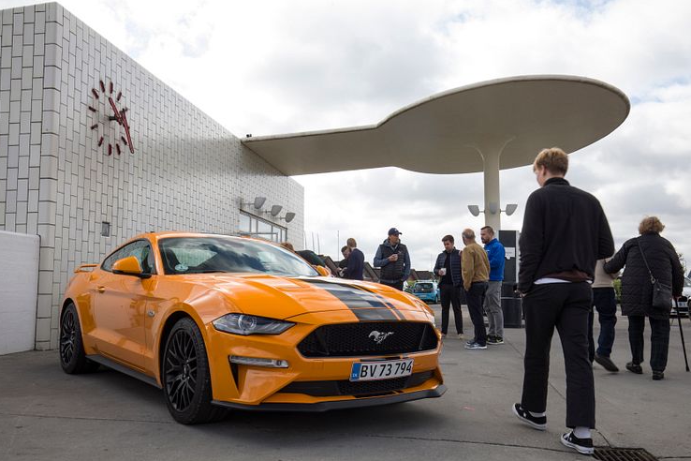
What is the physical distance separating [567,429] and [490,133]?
13.3 meters

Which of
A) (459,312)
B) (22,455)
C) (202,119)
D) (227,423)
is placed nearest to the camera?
(22,455)

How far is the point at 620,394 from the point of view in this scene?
17.4ft

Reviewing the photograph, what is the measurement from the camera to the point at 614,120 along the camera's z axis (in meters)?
15.3

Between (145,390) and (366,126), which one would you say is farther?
(366,126)

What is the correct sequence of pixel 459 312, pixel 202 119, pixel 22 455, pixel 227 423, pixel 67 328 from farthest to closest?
pixel 202 119
pixel 459 312
pixel 67 328
pixel 227 423
pixel 22 455

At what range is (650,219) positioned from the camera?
6.42 meters

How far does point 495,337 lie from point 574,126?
28.7 feet

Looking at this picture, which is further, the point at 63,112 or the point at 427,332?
the point at 63,112

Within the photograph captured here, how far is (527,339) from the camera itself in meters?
3.92

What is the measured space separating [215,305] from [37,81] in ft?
21.2

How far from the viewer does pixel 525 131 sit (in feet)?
53.3

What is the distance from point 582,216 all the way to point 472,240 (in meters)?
5.34

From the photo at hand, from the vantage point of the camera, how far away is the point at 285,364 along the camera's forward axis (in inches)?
134

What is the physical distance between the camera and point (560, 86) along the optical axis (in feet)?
43.4

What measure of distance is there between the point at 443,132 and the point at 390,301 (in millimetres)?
12896

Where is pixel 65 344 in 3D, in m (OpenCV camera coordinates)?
(-2.88, 1.17, 6.08)

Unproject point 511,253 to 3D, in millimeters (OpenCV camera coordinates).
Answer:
(3767, 520, 13427)

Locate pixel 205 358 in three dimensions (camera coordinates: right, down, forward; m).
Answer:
(-0.85, 0.78, 3.61)

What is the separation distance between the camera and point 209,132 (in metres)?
14.3

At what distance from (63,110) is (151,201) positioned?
3.00m

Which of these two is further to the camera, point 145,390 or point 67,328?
point 67,328

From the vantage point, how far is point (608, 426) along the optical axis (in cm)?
413
